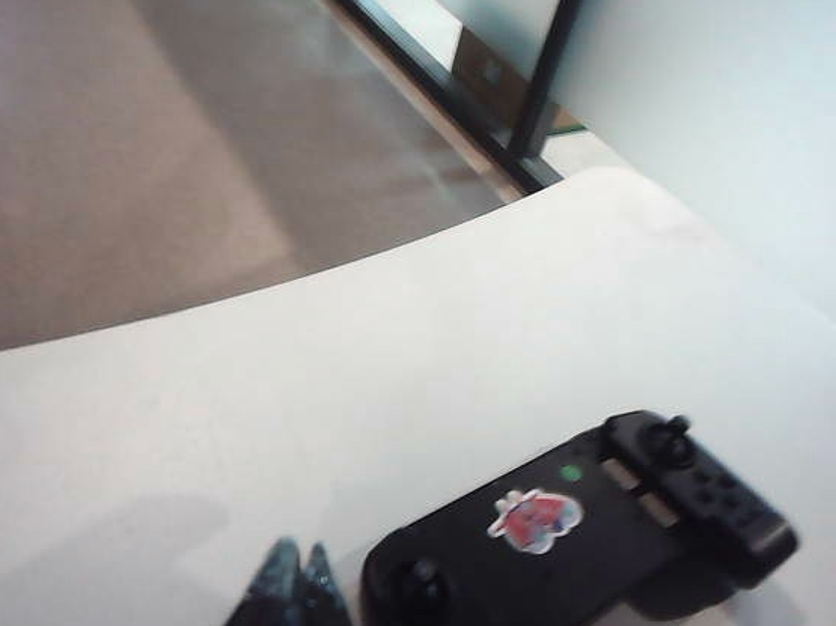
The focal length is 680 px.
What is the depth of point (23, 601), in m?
0.311
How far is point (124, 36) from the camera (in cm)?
224.8
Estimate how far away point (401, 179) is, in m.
1.923
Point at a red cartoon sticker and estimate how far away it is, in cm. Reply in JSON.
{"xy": [532, 518], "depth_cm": 34.9}
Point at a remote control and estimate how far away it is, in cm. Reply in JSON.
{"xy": [627, 513], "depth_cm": 35.6}
